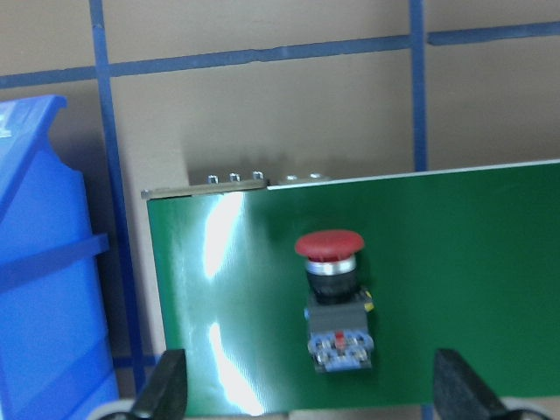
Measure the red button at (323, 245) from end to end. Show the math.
Physical span ≈ 4.2 cm
Endpoints: (295, 248), (363, 243)
Apparent span = √((363 - 295)² + (248 - 243)²) = 68 px
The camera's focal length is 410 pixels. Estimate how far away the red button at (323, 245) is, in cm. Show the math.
Distance from the camera = focal length × physical span / apparent span = 410 × 4.2 / 68 = 25.3 cm
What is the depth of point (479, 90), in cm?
30.3
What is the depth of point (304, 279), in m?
0.258
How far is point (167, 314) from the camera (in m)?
0.266
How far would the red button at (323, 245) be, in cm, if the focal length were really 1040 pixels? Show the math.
Distance from the camera = focal length × physical span / apparent span = 1040 × 4.2 / 68 = 64.2 cm
